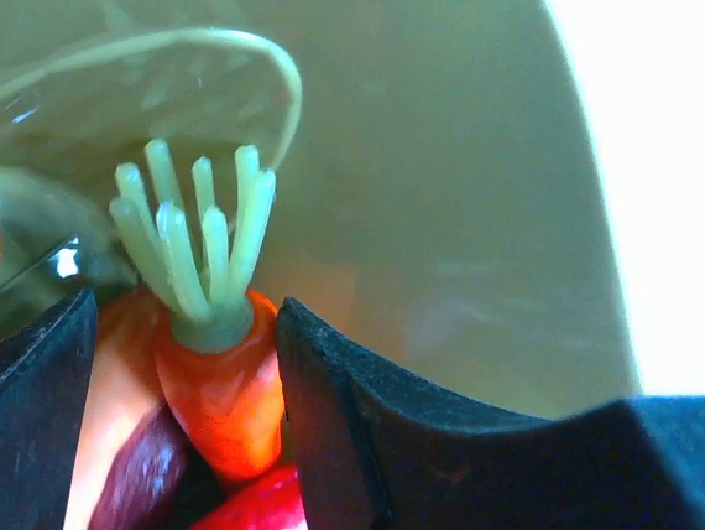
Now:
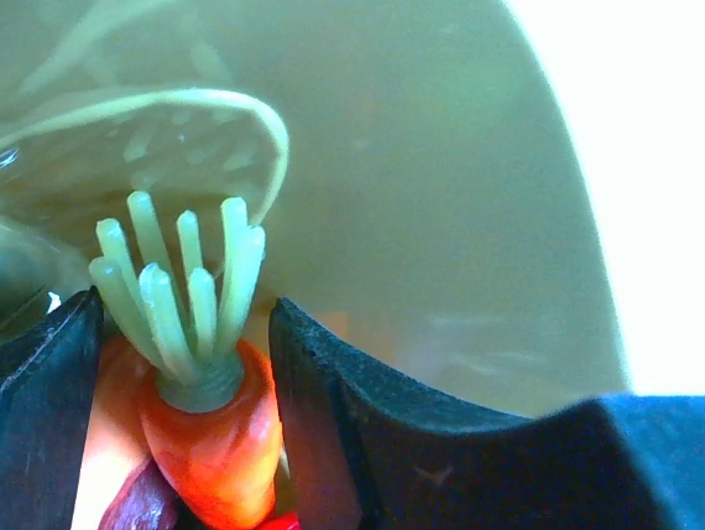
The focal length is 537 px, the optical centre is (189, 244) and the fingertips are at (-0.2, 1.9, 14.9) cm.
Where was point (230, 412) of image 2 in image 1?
[240, 354]
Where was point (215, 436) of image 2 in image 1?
[225, 377]
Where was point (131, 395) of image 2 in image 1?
[146, 345]
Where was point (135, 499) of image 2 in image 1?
[148, 441]
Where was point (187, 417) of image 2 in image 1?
[199, 358]
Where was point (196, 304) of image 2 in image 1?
[209, 244]
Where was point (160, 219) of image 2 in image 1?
[176, 167]
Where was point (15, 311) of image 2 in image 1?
[37, 260]
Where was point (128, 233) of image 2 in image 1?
[145, 179]
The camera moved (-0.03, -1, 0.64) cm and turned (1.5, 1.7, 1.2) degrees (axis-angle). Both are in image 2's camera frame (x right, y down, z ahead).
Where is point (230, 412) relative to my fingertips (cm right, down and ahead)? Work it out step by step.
Same point in image 1: (240, 354)
Lens distortion: small
With the camera's turn undone = (240, 354) rotated by (-1.5, -1.7, -1.2) degrees = (227, 368)
Parallax in y = 368 − 412 = -44 px
Pixels from centre = 368 − 244 = 124 px
Depth = (focal length × move down − pixels from centre × move ahead) ÷ parallax = (537 × (-1) − 124 × 0.64) ÷ (-44) = (-537 − 79.36) ÷ (-44) = -616.36 ÷ (-44) = 14.0 cm
Right of the camera = (x − centre x) × depth ÷ focal length = (230 − 189) × 14.0 ÷ 537 = 1.1 cm
Down from the camera = (y − centre y) × depth ÷ focal length = (412 − 244) × 14.0 ÷ 537 = 4.4 cm
From the fingertips = (right, down, depth) − fingertips = (1.1, 4.4, 14.0) − (-0.2, 1.9, 14.9) = (1.3, 2.5, -0.9) cm
Between the fingers? maybe
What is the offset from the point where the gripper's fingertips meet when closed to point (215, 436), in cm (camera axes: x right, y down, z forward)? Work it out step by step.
Same point in image 1: (225, 377)
Lens distortion: small
With the camera's turn undone = (225, 377) rotated by (-1.5, -1.7, -1.2) degrees = (212, 391)
Parallax in y = 391 − 436 = -45 px
Pixels from centre = 391 − 244 = 147 px
Depth = (focal length × move down − pixels from centre × move ahead) ÷ parallax = (537 × (-1) − 147 × 0.64) ÷ (-45) = (-537 − 94.08) ÷ (-45) = -631.08 ÷ (-45) = 14.0 cm
Right of the camera = (x − centre x) × depth ÷ focal length = (215 − 189) × 14.0 ÷ 537 = 0.7 cm
Down from the camera = (y − centre y) × depth ÷ focal length = (436 − 244) × 14.0 ÷ 537 = 5.0 cm
From the fingertips = (right, down, depth) − fingertips = (0.7, 5.0, 14.0) − (-0.2, 1.9, 14.9) = (0.9, 3.1, -0.9) cm
Between the fingers? maybe
